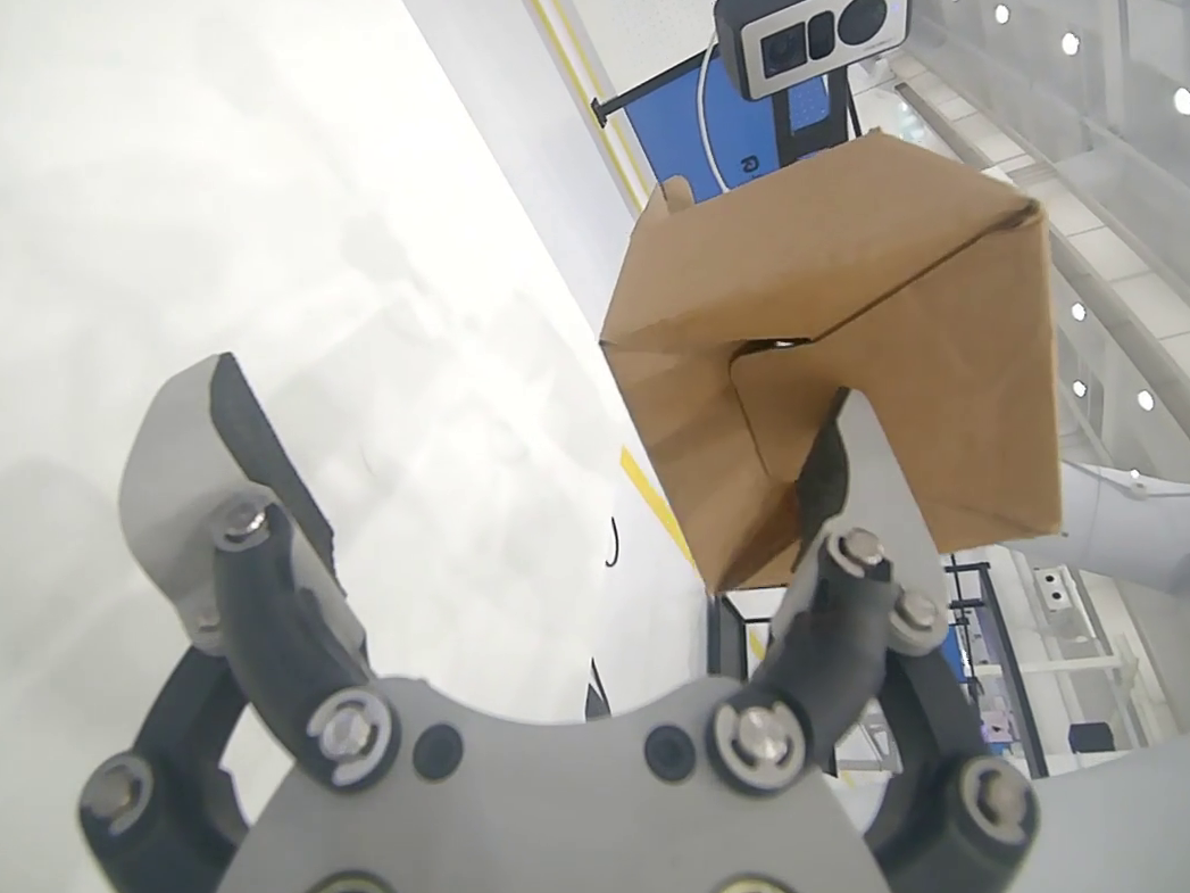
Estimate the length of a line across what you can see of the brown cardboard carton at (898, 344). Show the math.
True size ~ 8.3 cm
Opposite edges: (624, 397), (1051, 316)
Size in the image = sqrt((1051 - 624)**2 + (397 - 316)**2) = 435 px
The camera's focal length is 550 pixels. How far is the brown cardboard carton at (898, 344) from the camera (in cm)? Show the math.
Distance from the camera = focal length * true size / size in the image = 550 * 8.3 / 435 = 10.5 cm
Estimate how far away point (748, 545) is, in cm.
14.1
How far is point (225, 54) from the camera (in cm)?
29.2
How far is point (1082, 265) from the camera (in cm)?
447.5
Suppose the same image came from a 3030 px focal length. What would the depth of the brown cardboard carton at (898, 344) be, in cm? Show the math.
Distance from the camera = focal length * true size / size in the image = 3030 * 8.3 / 435 = 57.8 cm
